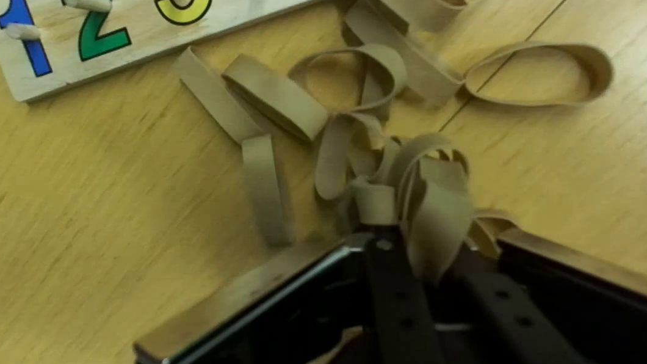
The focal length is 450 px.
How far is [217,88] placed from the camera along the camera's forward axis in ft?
0.691

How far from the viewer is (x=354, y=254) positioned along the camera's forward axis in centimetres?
12.2

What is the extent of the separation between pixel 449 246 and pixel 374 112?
0.085m

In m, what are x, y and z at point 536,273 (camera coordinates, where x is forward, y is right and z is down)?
(0.118, 0.056, 0.024)

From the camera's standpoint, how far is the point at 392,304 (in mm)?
94

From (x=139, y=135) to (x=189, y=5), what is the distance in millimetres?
71

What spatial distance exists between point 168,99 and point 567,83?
0.180 meters

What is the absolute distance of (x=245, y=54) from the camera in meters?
0.207

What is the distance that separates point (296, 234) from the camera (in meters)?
0.224

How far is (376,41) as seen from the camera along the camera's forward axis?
0.188m

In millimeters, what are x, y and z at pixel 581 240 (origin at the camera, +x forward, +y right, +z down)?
(199, 114, 26)

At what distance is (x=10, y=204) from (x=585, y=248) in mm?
299

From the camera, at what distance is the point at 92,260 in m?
0.251

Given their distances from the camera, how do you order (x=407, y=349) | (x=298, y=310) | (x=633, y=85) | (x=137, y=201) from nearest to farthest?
(x=407, y=349), (x=298, y=310), (x=633, y=85), (x=137, y=201)

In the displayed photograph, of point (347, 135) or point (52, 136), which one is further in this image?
point (52, 136)

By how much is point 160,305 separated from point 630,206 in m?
0.236

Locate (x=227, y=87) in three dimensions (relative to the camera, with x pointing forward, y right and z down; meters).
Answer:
(0.211, -0.046, -0.045)

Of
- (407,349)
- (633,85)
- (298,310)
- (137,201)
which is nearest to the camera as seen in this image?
(407,349)

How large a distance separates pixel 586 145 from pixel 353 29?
0.361ft

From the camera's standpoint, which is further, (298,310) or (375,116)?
(375,116)

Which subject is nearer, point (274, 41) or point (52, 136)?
point (274, 41)

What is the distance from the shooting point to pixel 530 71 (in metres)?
0.187

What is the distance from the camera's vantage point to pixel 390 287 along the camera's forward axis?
10.1cm
